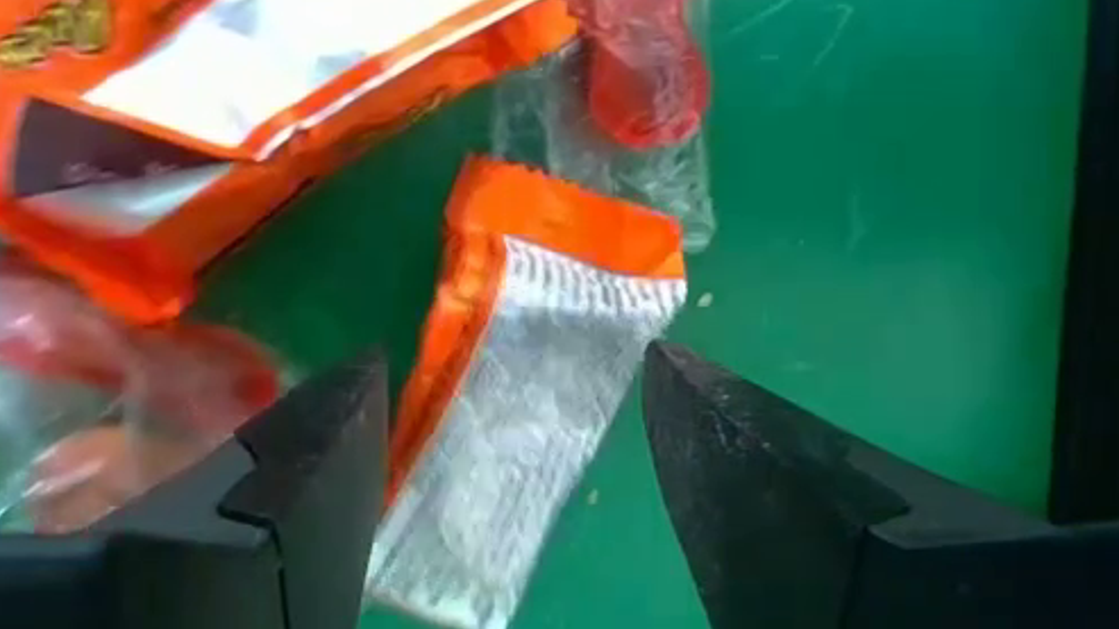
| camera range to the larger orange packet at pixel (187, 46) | 9.1 cm |
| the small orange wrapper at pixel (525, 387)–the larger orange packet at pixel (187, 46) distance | 6.6 cm |
